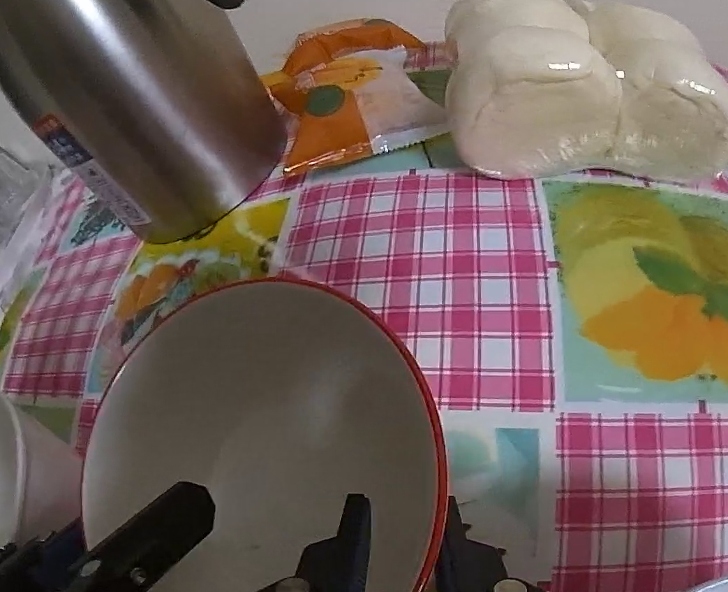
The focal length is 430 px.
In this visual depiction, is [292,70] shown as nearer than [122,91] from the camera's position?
No

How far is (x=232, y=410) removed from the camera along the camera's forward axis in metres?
0.152

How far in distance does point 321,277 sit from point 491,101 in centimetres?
10.8

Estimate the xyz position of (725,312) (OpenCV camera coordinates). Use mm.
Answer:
(153, -3, 137)

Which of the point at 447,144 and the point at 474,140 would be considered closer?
the point at 474,140

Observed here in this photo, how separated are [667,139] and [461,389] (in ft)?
0.503

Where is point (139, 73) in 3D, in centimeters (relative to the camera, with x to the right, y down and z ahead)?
(-10.8, -11.5, 17.0)

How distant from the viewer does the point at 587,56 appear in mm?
143

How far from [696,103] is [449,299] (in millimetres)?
147

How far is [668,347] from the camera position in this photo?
13.8 centimetres

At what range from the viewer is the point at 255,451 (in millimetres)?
152

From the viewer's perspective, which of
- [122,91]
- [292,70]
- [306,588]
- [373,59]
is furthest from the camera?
[292,70]

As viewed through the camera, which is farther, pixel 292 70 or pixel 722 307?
pixel 292 70

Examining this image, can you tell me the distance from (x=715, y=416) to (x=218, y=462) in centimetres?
19.4

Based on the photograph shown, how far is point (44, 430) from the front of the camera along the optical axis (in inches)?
6.30

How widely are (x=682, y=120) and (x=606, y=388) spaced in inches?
5.05

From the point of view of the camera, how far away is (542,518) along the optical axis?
0.121 meters

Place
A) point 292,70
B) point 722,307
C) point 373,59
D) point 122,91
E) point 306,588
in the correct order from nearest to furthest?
point 306,588 → point 722,307 → point 122,91 → point 373,59 → point 292,70

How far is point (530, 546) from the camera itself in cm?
11.8

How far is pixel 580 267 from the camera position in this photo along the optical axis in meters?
0.165

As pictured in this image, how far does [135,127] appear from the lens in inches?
7.36

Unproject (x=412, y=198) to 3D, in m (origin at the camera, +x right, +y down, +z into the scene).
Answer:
(0.023, -0.049, 0.208)
